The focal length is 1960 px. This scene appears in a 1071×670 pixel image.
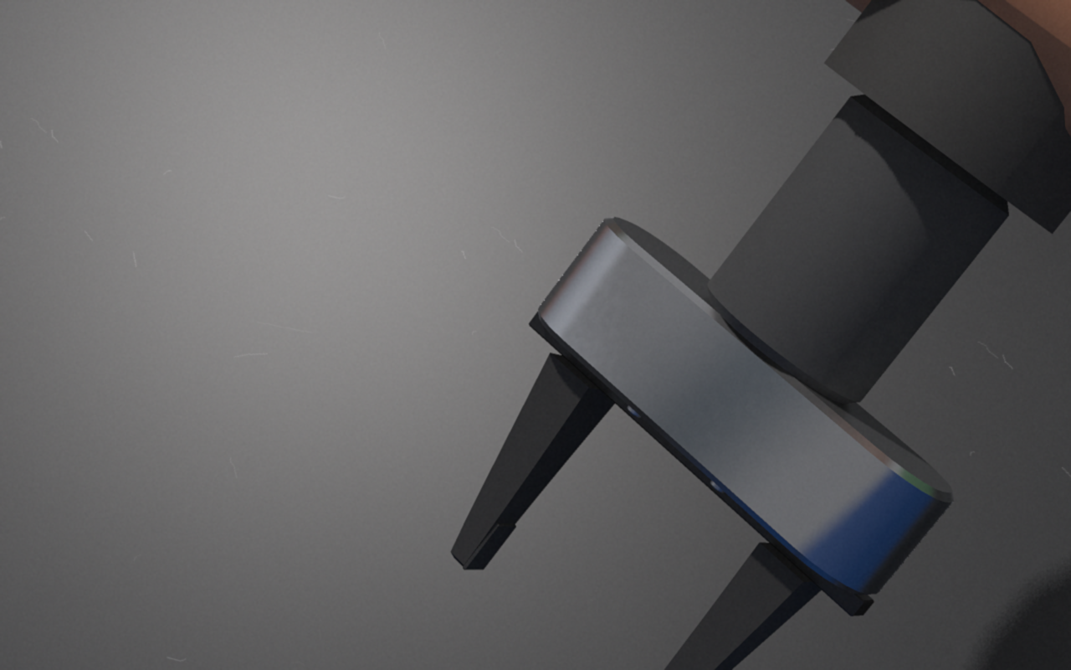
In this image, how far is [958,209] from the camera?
21.02 inches

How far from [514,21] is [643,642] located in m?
0.29

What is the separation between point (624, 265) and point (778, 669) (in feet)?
0.79

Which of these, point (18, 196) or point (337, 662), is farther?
point (18, 196)

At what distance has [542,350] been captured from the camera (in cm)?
80.1

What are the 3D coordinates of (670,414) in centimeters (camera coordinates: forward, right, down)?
(55.9, 3.9, 2.3)

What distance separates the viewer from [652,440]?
30.91 inches

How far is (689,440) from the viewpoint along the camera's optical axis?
0.56 m

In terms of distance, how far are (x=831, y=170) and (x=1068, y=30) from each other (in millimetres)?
76

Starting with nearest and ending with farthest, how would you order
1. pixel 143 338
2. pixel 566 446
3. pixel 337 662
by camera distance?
pixel 566 446 → pixel 337 662 → pixel 143 338

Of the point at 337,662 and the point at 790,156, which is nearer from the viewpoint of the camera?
the point at 337,662

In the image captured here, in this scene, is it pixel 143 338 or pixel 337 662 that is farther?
pixel 143 338

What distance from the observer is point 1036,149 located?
518 millimetres

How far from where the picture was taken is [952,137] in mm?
516

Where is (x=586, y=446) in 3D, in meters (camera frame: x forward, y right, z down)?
(0.784, 0.021, 0.045)

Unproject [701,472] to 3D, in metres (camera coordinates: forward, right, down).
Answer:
(0.572, 0.049, 0.040)

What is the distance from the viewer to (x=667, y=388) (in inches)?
22.05

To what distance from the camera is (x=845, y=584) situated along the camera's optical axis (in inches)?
21.20

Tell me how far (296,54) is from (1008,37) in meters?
0.42

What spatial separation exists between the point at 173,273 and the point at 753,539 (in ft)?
0.86

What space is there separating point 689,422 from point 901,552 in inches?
2.72

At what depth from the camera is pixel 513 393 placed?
2.604 ft

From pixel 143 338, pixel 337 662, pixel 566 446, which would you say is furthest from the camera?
pixel 143 338
